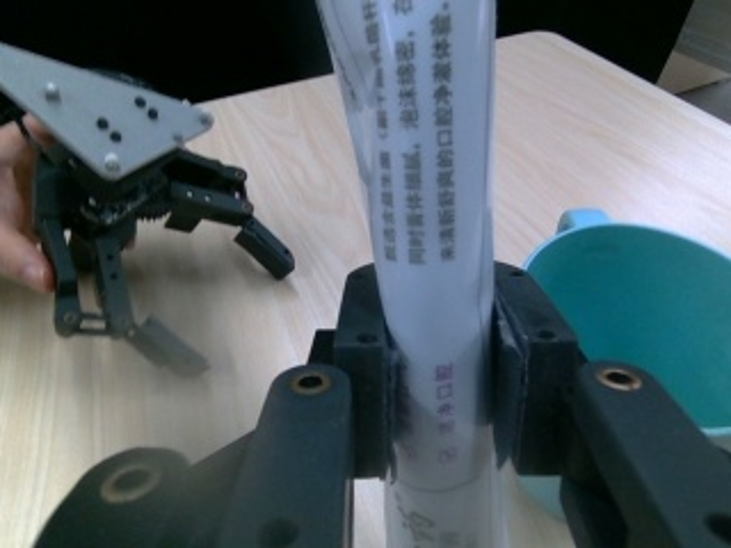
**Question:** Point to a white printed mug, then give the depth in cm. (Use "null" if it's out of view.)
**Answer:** null

**Question:** Camera-to-spot at pixel [92, 243] range in cm? Leave out the unit.
**Answer:** 25.1

**Question:** Are the camera and the mug less than 40 centimetres apart? Write 1 for yes and 0 for no. (Use "null" if it's out of view.)
**Answer:** 1

